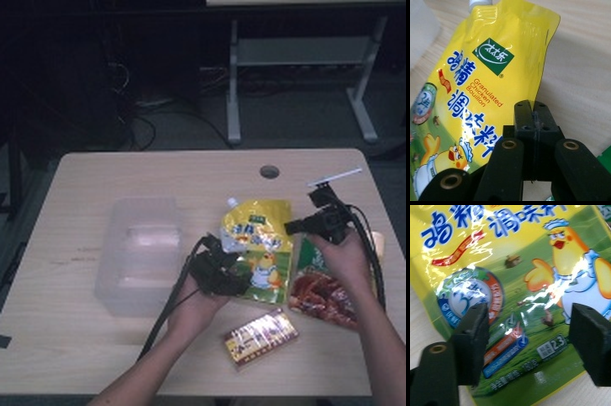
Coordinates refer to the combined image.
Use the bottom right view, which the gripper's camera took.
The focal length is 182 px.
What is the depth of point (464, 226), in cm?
12.1
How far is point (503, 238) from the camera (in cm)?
12.3
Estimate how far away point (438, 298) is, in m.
0.117
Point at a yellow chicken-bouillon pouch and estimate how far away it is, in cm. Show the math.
Position in the image: (525, 255)
Edges: (432, 320), (604, 221)
Span in pixels = √((604 − 432)² + (320 − 221)²) = 198 px
Physical span ≈ 13.9 cm
Depth = focal length × physical span ÷ span in pixels = 182 × 13.9 ÷ 198 = 12.8 cm
